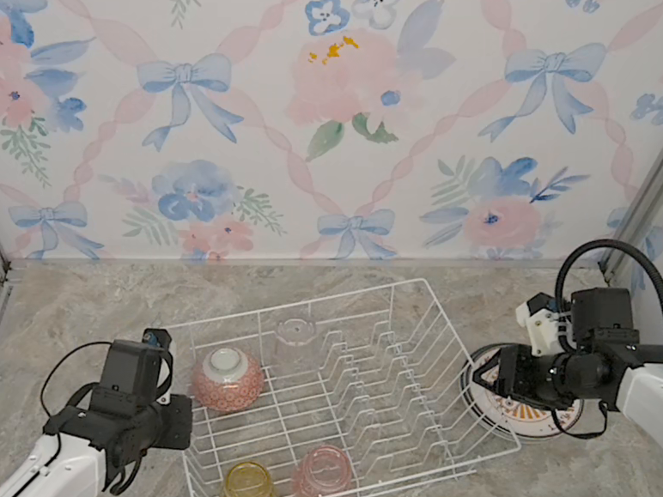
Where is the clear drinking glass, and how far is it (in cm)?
(303, 342), 97.4 cm
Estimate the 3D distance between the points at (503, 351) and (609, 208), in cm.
52.3
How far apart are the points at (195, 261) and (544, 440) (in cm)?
69.9
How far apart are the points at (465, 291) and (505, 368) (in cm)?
39.2
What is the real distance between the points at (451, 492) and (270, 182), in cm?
59.7
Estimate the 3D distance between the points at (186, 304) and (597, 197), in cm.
76.8
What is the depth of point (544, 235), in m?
1.225
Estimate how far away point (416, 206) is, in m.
1.172
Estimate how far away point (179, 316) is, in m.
1.150
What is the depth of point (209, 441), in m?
0.969
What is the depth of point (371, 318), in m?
1.148
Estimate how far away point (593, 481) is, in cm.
95.1
